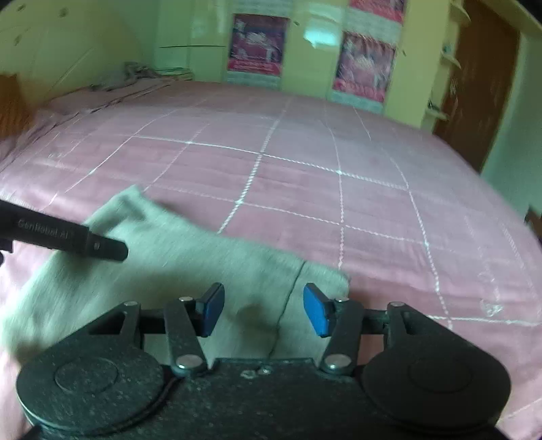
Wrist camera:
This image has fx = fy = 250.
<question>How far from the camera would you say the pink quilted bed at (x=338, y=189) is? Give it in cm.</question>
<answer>42.0</answer>
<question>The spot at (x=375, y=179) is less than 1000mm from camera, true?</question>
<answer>yes</answer>
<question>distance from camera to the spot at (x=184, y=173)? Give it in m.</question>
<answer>0.396</answer>
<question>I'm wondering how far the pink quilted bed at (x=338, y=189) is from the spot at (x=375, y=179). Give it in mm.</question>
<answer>114</answer>
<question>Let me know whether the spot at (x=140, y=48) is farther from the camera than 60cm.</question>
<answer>yes</answer>
